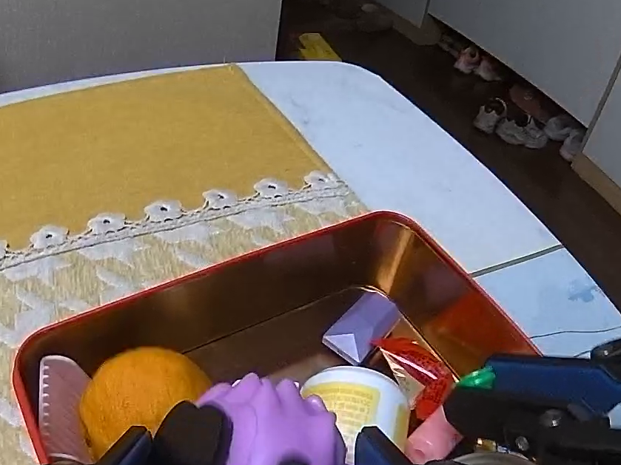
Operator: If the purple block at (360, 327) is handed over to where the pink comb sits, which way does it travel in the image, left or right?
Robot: left
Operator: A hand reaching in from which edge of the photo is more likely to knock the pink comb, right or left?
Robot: left
